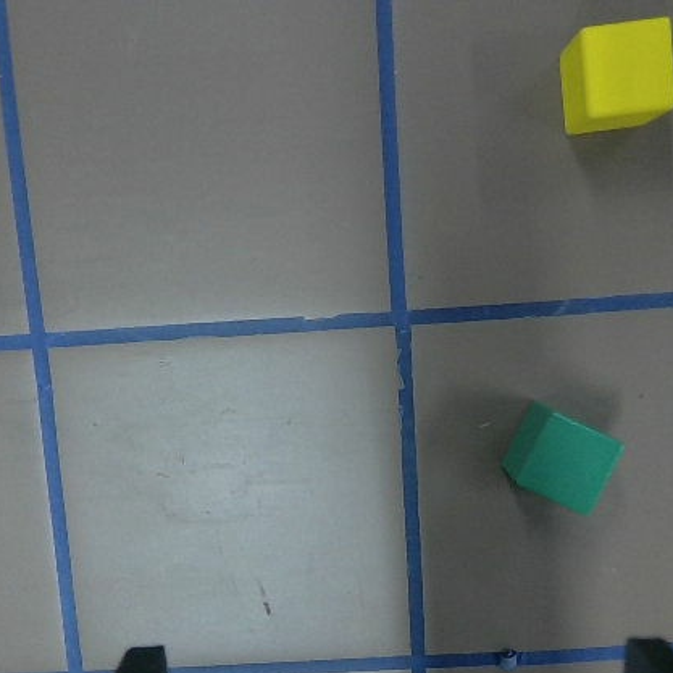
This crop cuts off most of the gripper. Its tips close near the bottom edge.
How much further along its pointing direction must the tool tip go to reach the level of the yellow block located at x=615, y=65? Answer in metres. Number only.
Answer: 0.283
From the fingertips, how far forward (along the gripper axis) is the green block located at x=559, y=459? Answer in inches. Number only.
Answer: 11.3
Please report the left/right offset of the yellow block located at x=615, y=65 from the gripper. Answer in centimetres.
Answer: right: 14.3
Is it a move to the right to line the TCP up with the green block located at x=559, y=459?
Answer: yes
